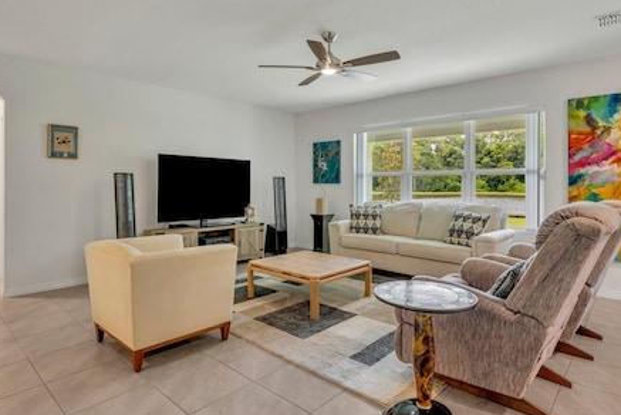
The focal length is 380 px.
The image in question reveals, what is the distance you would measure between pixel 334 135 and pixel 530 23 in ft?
12.3

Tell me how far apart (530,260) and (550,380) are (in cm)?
102

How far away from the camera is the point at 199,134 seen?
561cm

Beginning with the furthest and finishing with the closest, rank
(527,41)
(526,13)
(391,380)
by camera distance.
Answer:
(527,41) → (526,13) → (391,380)

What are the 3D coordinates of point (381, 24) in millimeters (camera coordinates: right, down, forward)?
(601, -1579, 3200)

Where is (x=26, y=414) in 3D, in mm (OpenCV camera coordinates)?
(-1545, 1115, 2007)

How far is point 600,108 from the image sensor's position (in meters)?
4.25

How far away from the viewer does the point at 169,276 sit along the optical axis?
99.0 inches

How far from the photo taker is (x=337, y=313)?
11.9ft

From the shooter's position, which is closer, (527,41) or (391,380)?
(391,380)

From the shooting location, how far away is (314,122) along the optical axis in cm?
698

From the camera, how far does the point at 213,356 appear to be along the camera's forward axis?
108 inches

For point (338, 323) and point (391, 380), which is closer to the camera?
point (391, 380)

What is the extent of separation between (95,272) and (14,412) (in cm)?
99

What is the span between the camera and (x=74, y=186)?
14.4 ft

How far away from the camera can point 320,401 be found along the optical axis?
222 centimetres

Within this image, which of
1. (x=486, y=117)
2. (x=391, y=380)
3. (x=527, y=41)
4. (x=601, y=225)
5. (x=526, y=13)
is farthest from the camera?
(x=486, y=117)

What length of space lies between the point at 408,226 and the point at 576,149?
2.07m

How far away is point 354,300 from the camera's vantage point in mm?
4015

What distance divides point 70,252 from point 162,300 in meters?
2.64

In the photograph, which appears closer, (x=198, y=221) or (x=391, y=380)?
(x=391, y=380)

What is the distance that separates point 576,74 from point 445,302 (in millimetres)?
3969

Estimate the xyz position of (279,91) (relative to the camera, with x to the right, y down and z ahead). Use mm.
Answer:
(-478, -1722, 5449)
